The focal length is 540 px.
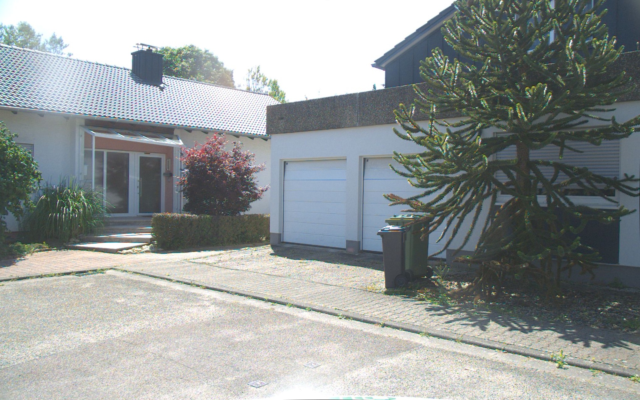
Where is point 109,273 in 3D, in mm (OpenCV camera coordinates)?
(-4287, 1451, 10702)

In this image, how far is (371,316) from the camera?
663cm

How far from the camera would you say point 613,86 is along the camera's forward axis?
851cm

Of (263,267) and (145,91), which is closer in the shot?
(263,267)

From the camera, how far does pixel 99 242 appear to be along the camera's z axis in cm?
1445

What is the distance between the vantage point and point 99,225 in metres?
15.0

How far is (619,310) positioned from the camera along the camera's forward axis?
23.1 ft

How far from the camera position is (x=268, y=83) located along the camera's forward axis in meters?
57.1

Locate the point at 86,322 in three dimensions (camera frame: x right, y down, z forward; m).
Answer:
(-2.82, 1.42, 6.38)

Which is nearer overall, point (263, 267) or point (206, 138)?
point (263, 267)

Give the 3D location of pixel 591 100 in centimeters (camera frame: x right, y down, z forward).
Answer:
(399, -138, 805)

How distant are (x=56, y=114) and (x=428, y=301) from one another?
488 inches

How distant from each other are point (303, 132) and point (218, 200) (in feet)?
15.1

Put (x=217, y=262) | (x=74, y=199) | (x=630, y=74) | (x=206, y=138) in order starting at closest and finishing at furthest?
(x=630, y=74), (x=217, y=262), (x=74, y=199), (x=206, y=138)

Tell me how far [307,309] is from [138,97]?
14833 mm

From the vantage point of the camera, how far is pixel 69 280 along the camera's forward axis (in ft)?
31.8

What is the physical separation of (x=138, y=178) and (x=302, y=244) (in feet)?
24.2

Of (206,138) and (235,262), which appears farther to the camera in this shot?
(206,138)

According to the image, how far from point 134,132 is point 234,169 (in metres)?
3.45

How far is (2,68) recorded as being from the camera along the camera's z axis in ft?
57.1

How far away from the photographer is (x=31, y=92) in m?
16.2

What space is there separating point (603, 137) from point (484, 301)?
271 cm

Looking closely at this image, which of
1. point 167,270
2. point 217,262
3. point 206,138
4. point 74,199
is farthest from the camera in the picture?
point 206,138
